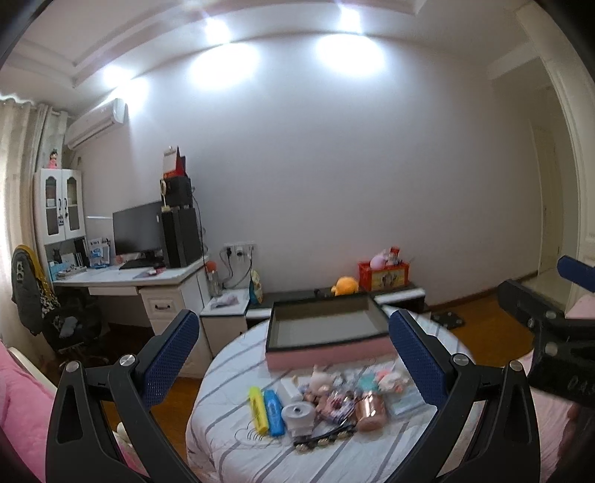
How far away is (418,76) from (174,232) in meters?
2.37

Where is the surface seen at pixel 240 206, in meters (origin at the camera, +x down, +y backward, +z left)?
(-0.271, -1.604, 0.367)

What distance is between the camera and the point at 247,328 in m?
1.34

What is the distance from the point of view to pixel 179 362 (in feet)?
0.28

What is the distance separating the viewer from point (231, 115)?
149.5 centimetres

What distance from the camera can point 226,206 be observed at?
63.09 inches

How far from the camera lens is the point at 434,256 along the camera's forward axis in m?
1.67

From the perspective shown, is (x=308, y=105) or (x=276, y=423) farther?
(x=308, y=105)

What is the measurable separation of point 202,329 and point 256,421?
1.20 meters

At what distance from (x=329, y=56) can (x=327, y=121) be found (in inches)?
25.69

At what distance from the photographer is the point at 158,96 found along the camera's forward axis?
1.45 meters

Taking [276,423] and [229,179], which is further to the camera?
[229,179]

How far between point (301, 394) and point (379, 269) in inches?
50.54

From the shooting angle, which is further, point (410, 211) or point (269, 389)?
point (410, 211)

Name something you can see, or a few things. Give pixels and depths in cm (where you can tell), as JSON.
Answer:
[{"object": "dark beaded strip", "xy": [323, 438], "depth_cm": 23.5}, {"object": "striped cloth", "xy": [238, 438]}, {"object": "yellow bar", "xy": [257, 409], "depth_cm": 30.3}, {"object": "white round gadget", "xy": [297, 414], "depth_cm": 25.9}, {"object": "chair", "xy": [41, 297]}, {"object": "copper cup", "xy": [368, 409], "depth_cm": 25.8}]

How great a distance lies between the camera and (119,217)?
145.4cm

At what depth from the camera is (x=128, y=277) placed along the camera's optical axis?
120.5 centimetres

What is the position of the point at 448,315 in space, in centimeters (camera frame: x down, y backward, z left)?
(62.2, -159.3, -136.9)
